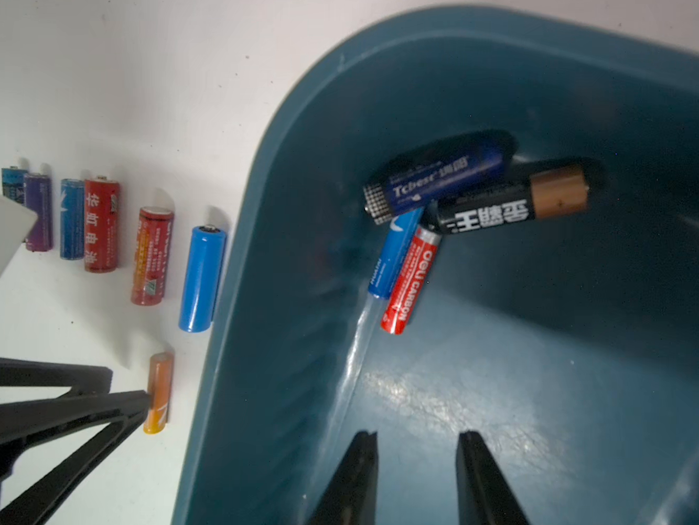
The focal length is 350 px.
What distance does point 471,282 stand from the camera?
0.130 m

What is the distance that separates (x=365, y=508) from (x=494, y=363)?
71 mm

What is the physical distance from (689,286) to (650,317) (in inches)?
0.58

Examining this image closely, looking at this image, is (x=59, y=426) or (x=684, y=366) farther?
(x=59, y=426)

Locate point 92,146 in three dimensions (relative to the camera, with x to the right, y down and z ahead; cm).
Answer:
(-13.5, -5.9, 21.4)

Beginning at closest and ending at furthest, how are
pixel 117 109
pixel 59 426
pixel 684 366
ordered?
1. pixel 684 366
2. pixel 59 426
3. pixel 117 109

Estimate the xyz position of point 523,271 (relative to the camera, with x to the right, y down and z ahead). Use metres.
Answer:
(0.064, 0.003, 0.121)

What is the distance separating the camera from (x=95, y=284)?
23.1 centimetres

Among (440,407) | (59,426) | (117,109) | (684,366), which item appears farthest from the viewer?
(117,109)

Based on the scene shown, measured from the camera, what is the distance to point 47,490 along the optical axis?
0.179 metres

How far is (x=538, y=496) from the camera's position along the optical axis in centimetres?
13.1

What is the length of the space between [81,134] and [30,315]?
4.79 inches

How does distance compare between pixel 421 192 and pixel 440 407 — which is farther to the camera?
pixel 440 407

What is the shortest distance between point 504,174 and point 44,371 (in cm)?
19.8

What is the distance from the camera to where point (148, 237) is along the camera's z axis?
0.638ft

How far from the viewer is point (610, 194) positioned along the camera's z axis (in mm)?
105

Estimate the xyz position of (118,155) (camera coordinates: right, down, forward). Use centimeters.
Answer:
(-11.8, -5.3, 20.6)

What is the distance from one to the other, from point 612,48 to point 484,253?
8.0 cm

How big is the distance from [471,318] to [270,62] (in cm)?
13.1

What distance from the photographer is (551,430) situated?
0.125m

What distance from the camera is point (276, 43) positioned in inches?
6.06

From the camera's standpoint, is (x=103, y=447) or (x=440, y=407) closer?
(x=440, y=407)

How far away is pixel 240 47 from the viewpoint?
162mm
